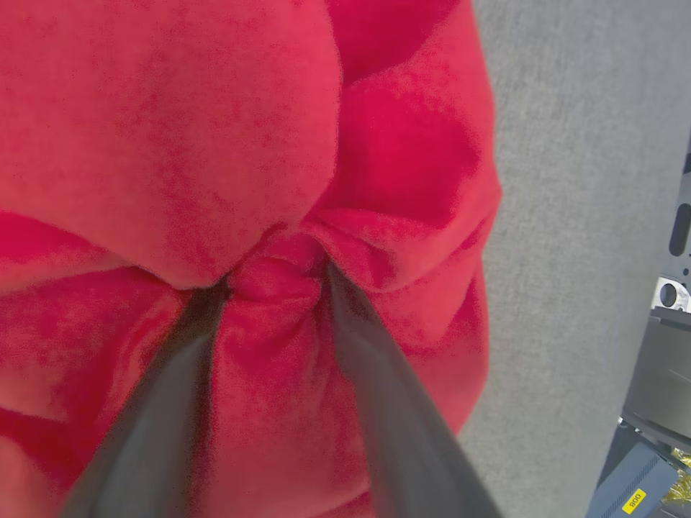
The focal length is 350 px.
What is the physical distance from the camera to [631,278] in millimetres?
165

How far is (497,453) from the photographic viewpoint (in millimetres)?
148

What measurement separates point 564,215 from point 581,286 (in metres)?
0.03

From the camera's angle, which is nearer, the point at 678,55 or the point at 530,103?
the point at 530,103

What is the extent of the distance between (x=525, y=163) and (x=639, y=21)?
86 millimetres

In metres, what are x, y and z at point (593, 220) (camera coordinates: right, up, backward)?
(0.099, 0.016, -0.152)

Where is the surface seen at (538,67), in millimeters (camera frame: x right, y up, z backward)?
(70, 70, -133)

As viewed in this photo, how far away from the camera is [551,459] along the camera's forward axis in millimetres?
159

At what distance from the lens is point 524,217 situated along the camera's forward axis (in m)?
0.14

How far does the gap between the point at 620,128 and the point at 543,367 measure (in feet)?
0.34

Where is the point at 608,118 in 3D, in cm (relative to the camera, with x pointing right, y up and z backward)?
(10.4, 5.6, -14.9)

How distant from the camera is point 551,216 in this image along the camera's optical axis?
144 mm

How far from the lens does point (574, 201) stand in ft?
0.48

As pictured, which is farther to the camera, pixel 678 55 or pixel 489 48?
pixel 678 55

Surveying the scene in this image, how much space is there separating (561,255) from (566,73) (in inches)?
2.71

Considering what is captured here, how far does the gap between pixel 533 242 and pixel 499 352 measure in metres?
0.04

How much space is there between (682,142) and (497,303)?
0.12 meters

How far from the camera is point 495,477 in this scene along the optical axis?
0.486ft

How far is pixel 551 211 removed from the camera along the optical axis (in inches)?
5.64

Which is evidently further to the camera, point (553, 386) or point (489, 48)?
point (553, 386)

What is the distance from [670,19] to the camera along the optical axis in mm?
158
